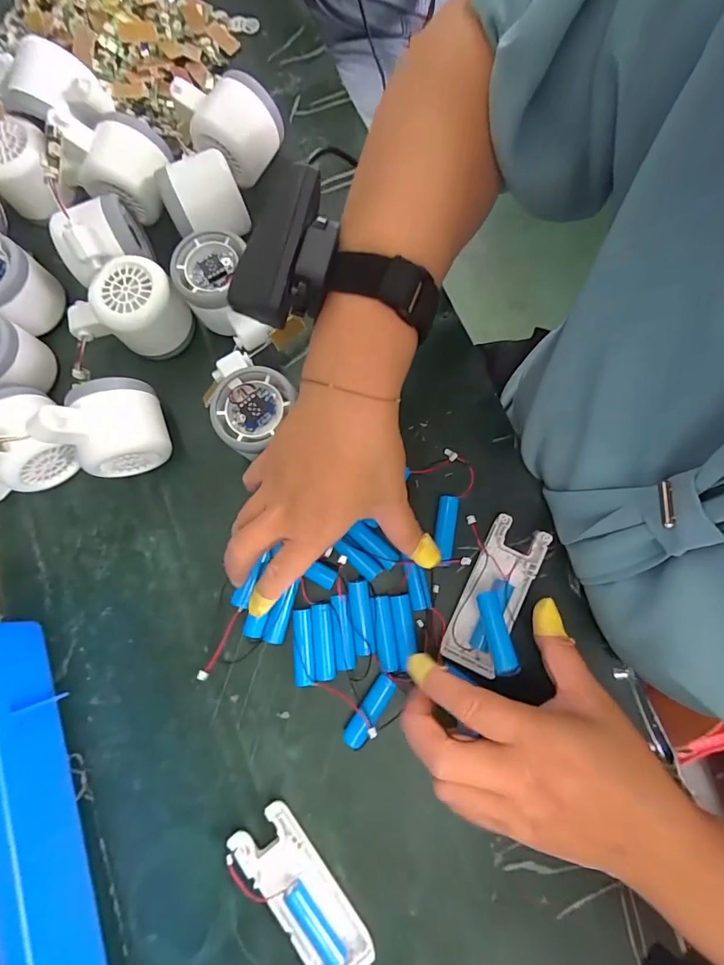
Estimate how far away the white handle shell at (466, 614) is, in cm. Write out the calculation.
Edge pixels: (512, 517), (451, 661)
Physical size ≈ 10.8 cm
Size in the image = sqrt((512 - 451)^2 + (661 - 517)^2) = 156 px
Focal length ≈ 430 px
Depth = focal length * physical size / size in the image = 430 * 10.8 / 156 = 29.8 cm
